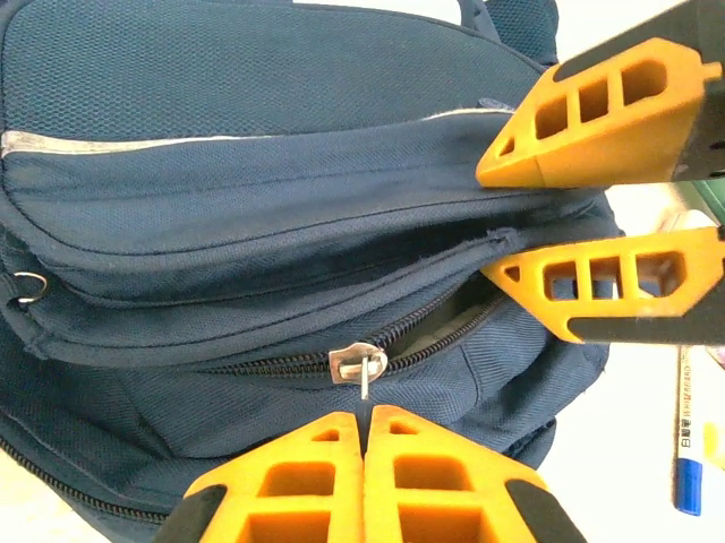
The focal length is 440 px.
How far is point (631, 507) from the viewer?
11.17 inches

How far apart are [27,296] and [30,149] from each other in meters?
0.040

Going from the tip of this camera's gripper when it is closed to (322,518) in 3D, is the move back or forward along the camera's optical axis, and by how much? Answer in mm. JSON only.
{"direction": "back", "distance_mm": 35}

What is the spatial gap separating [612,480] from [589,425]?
3.6 cm

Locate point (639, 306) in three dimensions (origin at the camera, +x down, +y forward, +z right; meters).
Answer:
(0.009, 0.102, 0.066)

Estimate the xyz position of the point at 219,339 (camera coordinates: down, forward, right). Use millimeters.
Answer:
(18, 112, -35)

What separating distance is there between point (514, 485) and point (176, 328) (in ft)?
0.289

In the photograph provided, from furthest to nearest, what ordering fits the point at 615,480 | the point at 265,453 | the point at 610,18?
the point at 610,18 → the point at 615,480 → the point at 265,453

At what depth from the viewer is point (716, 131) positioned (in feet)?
0.353

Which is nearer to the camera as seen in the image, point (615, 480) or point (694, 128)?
point (694, 128)

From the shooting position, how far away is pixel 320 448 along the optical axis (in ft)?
0.242

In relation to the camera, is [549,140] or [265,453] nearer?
[265,453]

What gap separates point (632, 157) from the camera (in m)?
0.122

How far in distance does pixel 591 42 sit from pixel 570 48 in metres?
0.038

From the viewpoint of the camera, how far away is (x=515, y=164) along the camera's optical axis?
0.130 m

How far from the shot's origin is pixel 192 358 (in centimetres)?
11.4

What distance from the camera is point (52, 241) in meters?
0.110

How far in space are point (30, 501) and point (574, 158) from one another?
241 mm

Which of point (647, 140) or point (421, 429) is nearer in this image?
point (421, 429)

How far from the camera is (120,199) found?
0.114m

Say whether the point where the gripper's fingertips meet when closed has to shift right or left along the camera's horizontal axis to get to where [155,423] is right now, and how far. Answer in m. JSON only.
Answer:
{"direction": "left", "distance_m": 0.060}

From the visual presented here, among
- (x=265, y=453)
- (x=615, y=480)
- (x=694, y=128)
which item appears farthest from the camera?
(x=615, y=480)

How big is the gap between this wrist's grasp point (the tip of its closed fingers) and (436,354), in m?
0.042

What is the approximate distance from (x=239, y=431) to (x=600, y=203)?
145 mm

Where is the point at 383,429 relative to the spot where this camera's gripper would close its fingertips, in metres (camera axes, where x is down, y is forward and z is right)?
(-0.005, -0.013, 0.004)

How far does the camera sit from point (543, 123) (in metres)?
0.130

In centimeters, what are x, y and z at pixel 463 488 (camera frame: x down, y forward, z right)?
(3.3, 6.6, 1.6)
